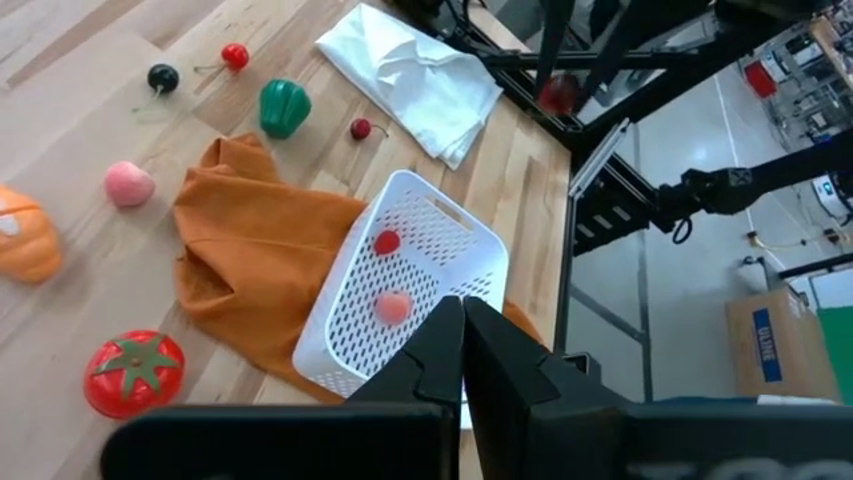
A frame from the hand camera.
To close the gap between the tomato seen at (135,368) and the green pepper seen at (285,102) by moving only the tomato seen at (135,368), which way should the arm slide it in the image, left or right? right
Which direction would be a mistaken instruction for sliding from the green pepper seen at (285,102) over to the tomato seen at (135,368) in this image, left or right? right
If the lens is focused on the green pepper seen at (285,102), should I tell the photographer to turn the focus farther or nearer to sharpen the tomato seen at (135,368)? nearer
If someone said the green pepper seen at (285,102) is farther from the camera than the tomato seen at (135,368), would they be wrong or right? right
